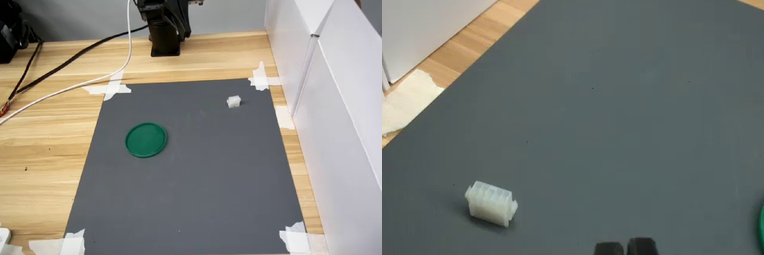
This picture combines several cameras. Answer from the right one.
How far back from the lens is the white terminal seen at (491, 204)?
~27.5 cm.

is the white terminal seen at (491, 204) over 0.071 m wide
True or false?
False.

